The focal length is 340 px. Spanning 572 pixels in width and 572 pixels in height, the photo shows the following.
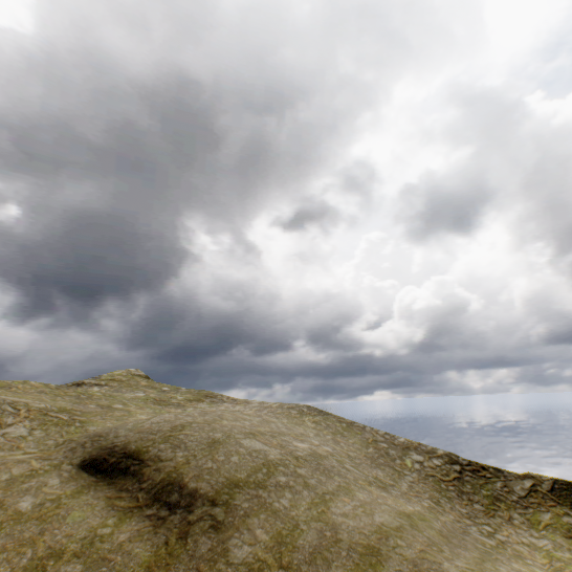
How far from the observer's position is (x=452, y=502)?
77.1 feet

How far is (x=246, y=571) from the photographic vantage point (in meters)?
10.5

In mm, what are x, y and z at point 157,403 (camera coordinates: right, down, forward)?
(-14016, 13249, 36658)

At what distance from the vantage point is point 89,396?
3260 centimetres

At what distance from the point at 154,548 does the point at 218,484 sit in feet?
11.8

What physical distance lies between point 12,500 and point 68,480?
2.17 meters

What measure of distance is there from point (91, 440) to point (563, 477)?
99.7 m

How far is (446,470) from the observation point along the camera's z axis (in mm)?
27495

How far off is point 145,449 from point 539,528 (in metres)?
26.6

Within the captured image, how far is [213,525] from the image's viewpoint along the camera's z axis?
40.4 ft

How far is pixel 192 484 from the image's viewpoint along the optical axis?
14.4 m

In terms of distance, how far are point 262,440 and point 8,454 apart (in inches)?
531

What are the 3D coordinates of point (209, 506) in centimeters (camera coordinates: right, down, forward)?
(-311, 907, 1338)

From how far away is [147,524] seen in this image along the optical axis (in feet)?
41.5

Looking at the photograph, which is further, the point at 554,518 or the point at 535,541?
the point at 554,518

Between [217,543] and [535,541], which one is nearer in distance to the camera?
[217,543]

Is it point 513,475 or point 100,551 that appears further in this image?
point 513,475

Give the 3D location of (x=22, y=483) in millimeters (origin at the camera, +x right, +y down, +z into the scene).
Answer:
(-11755, 8961, 14967)

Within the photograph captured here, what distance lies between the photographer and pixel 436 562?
11.6 meters

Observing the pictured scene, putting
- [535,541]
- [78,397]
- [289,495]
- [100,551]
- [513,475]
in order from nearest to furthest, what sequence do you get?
[100,551], [289,495], [535,541], [513,475], [78,397]

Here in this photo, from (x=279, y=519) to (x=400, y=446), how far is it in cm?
2123

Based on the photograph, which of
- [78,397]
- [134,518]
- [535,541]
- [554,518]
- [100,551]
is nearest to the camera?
[100,551]

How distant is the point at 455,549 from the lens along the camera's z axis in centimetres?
1405
